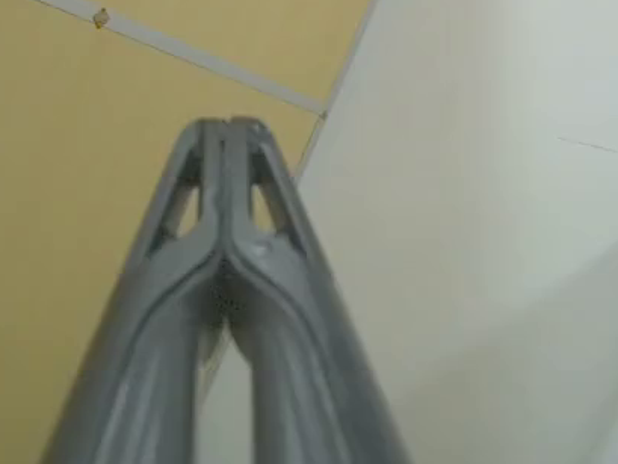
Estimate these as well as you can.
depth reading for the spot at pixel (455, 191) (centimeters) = 107.5
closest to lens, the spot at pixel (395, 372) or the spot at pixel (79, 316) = spot at pixel (79, 316)
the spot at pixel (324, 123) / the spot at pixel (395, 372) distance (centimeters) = 37.7
